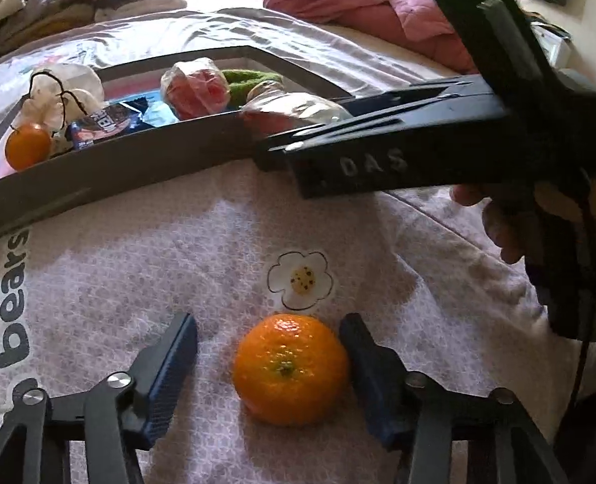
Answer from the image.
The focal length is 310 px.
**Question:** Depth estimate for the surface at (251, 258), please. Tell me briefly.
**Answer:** In this image, the depth of the surface at (251, 258) is roughly 0.145 m.

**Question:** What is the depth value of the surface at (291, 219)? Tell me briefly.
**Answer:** Relative to the camera, the surface at (291, 219) sits at a depth of 0.165 m.

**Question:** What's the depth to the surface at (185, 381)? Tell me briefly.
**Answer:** The surface at (185, 381) sits 0.104 m from the camera.

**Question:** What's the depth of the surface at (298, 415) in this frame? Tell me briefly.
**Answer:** The depth of the surface at (298, 415) is 0.089 m.

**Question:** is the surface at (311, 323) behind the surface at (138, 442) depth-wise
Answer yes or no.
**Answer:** yes

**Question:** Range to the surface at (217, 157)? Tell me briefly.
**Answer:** The camera sees the surface at (217, 157) at a depth of 0.194 m.

